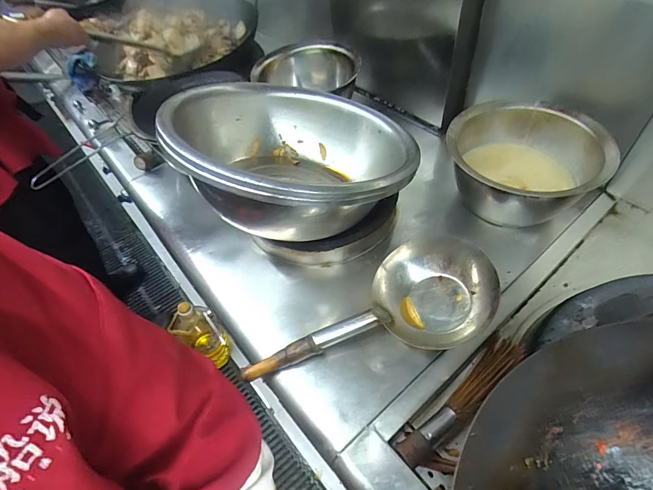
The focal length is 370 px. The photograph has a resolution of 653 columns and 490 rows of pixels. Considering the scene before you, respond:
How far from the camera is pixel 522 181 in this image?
832mm

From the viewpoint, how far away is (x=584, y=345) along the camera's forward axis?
41.6cm

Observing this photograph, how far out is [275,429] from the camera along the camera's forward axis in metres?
1.296

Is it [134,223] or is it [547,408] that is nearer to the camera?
[547,408]

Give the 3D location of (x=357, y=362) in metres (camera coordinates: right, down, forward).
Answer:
(0.053, 0.198, 0.622)

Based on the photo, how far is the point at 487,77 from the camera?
3.127 feet

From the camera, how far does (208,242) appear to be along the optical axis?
81.8 cm

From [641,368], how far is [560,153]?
20.56 inches

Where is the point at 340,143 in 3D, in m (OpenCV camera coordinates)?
(0.033, -0.244, 0.889)

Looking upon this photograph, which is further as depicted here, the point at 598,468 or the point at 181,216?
the point at 181,216

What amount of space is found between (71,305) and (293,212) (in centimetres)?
41.9

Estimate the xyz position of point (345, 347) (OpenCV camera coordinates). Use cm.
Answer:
(3.4, 18.6, 66.6)

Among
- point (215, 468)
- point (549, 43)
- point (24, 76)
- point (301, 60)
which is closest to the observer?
point (215, 468)

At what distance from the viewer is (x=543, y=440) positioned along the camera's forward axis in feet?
1.404

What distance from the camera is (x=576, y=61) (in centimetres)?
98.2

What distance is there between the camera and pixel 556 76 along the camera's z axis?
3.301ft

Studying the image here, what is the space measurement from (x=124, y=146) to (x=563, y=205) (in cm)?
115.7

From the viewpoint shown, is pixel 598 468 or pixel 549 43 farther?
pixel 549 43

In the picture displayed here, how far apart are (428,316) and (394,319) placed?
71mm

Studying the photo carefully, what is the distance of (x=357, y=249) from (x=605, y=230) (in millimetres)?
571

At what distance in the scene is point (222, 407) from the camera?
334 millimetres

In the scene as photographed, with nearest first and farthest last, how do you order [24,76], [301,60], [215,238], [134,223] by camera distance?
[215,238]
[301,60]
[24,76]
[134,223]

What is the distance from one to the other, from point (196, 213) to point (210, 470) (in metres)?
0.679
